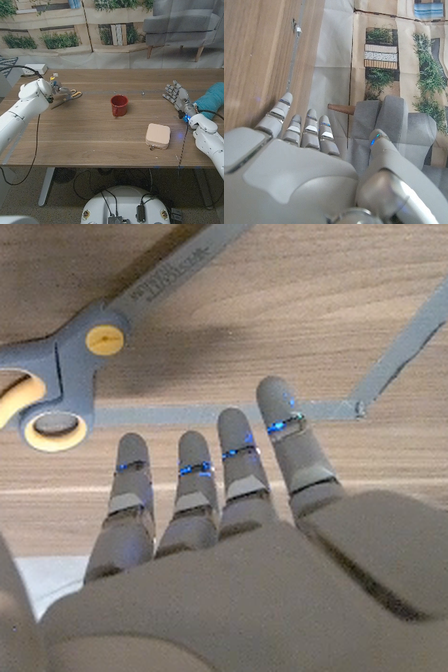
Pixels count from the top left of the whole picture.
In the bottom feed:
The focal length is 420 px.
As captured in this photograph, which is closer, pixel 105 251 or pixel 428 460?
pixel 105 251

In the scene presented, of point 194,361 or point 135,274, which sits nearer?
point 135,274

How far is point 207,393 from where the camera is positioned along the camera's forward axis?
262 millimetres

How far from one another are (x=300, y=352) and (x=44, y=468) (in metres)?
0.19

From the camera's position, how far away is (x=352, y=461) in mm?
384

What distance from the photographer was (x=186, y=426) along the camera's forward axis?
0.937 ft

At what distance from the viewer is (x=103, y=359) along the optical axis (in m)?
0.20

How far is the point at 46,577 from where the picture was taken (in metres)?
0.46

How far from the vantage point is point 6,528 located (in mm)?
374

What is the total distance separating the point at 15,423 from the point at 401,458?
0.30 metres

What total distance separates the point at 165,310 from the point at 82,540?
0.31 m

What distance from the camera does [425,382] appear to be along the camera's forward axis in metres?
0.30

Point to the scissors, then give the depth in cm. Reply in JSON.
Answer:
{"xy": [77, 375], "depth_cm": 20.1}

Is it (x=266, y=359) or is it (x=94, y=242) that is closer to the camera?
(x=94, y=242)

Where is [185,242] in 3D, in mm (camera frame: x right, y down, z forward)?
(-16, -75, 169)

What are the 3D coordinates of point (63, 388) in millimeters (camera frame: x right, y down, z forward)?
(-83, -29, 207)

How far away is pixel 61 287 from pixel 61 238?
0.02m

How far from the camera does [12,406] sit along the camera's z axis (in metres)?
0.21
